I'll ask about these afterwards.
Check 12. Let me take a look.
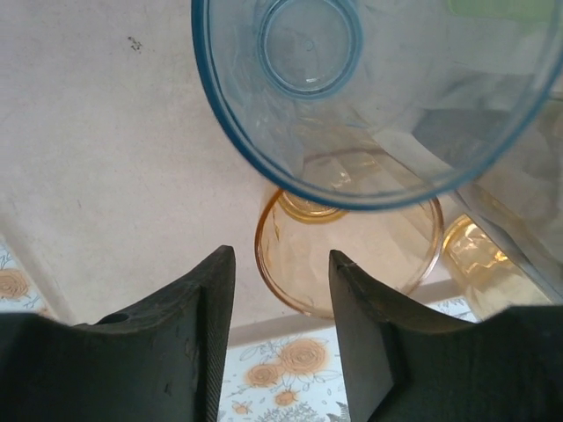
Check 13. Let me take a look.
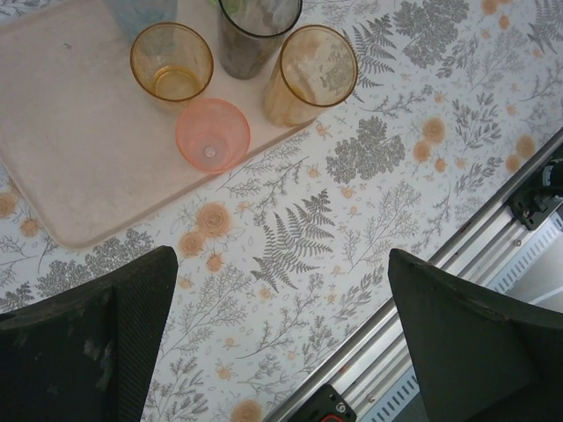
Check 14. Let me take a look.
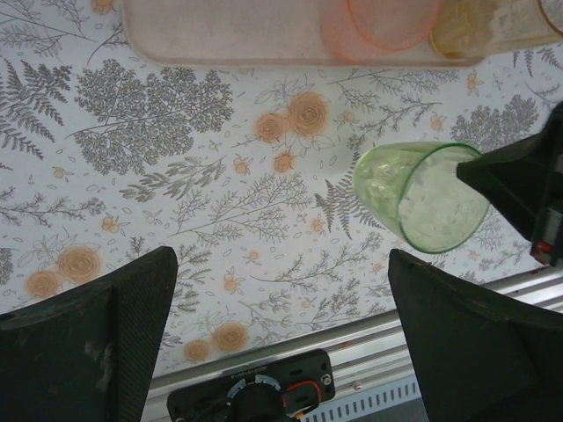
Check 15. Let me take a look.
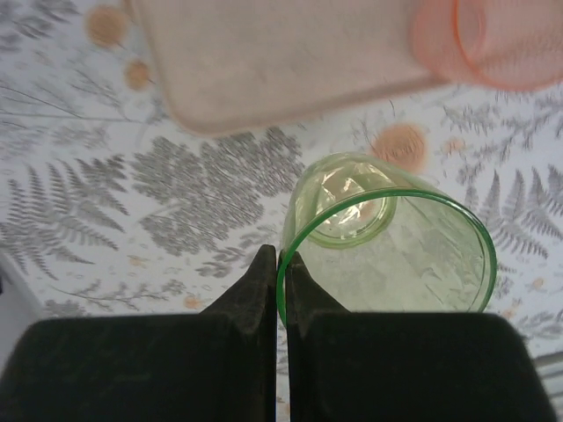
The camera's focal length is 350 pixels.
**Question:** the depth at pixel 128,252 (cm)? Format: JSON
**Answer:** {"result_cm": 31.6}

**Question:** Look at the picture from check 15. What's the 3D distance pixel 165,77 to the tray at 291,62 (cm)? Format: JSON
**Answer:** {"result_cm": 9.6}

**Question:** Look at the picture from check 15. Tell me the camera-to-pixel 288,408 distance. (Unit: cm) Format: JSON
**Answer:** {"result_cm": 37.8}

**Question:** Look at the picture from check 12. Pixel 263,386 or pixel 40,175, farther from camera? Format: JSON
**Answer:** {"result": "pixel 263,386"}

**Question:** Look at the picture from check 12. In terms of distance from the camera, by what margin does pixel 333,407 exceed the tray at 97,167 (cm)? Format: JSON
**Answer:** {"result_cm": 11.9}

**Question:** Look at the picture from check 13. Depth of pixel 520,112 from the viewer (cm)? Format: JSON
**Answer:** {"result_cm": 57.7}

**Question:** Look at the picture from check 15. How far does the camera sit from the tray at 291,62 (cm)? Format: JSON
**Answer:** {"result_cm": 25.5}

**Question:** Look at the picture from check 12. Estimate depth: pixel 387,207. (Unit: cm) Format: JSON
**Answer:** {"result_cm": 9.2}

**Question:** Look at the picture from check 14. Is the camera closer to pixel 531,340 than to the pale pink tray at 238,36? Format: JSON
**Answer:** {"result": true}

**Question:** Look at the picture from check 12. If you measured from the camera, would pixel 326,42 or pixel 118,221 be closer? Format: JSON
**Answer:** {"result": "pixel 326,42"}

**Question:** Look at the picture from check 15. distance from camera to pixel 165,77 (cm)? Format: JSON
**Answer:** {"result_cm": 26.0}

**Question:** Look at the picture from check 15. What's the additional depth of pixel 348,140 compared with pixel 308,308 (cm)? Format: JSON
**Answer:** {"result_cm": 19.5}

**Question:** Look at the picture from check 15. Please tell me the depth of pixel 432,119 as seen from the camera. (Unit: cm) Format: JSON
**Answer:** {"result_cm": 27.0}

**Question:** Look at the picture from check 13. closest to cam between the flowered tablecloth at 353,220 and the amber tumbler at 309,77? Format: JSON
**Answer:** {"result": "amber tumbler"}

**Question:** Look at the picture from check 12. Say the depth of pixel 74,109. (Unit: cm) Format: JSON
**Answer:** {"result_cm": 20.6}

